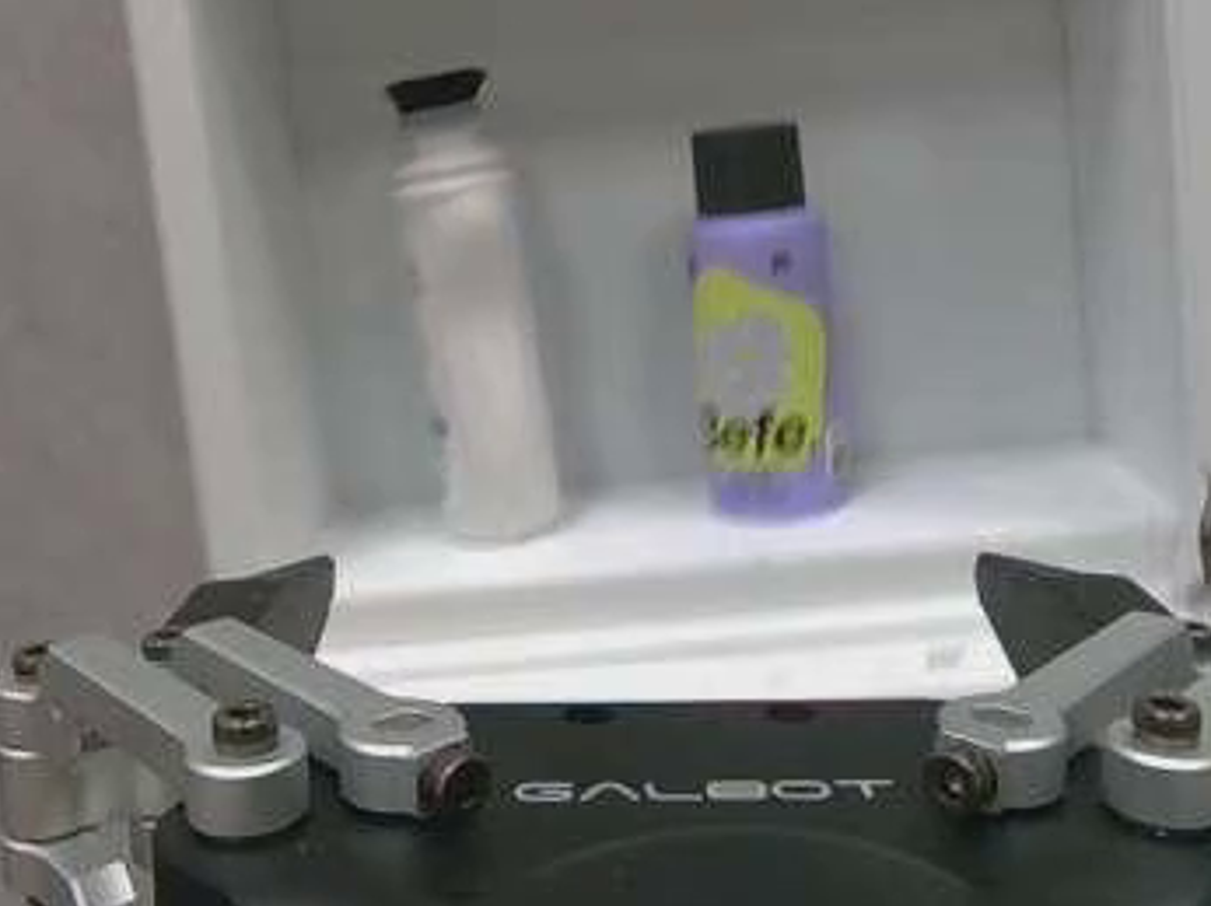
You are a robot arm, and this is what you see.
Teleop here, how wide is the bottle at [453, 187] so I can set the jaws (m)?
0.035 m.
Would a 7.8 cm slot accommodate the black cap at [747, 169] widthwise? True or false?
True.
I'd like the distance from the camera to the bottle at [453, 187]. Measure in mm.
419 mm.
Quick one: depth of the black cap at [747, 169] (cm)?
41.3 cm.
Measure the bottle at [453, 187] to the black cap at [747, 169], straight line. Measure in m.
0.089 m.
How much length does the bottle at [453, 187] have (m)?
0.145 m.
